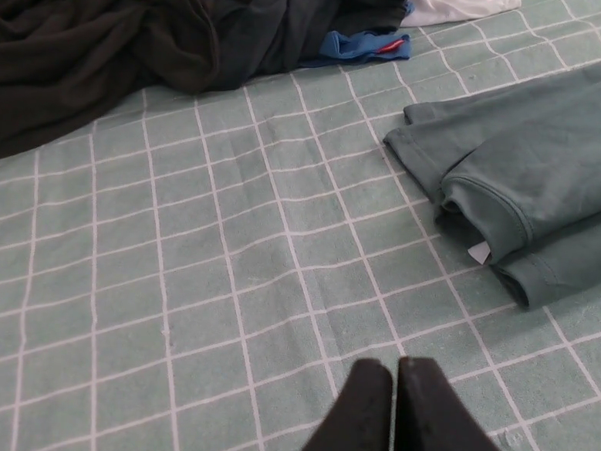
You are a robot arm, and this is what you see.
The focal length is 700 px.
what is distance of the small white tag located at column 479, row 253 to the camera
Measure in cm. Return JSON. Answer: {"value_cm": 43.8}
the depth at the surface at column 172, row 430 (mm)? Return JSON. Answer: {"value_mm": 420}
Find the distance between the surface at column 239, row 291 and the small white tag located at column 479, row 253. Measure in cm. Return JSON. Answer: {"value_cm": 16.8}
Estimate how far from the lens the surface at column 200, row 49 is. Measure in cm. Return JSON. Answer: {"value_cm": 66.3}
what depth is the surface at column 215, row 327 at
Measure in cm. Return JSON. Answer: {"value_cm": 47.1}
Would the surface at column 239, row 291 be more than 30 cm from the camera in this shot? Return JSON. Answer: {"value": true}
